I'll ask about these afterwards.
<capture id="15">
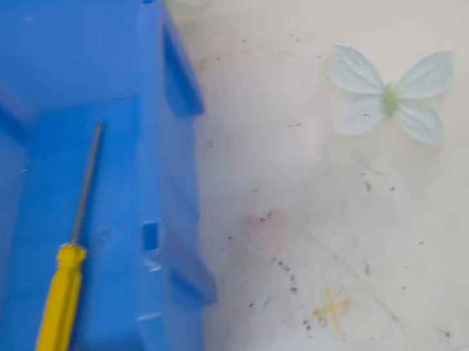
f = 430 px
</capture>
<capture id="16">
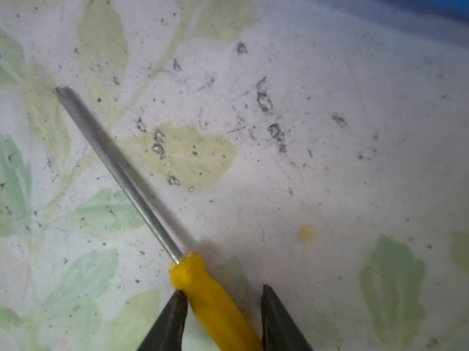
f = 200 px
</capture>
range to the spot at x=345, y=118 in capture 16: 0.09 meters
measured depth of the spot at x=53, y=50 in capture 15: 0.32 meters
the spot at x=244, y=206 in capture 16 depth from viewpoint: 0.09 meters
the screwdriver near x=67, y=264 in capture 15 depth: 0.31 meters
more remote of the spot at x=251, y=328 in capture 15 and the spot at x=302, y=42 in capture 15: the spot at x=302, y=42 in capture 15
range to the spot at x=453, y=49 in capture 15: 0.33 meters
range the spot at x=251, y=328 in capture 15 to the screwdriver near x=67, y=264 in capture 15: 0.12 meters
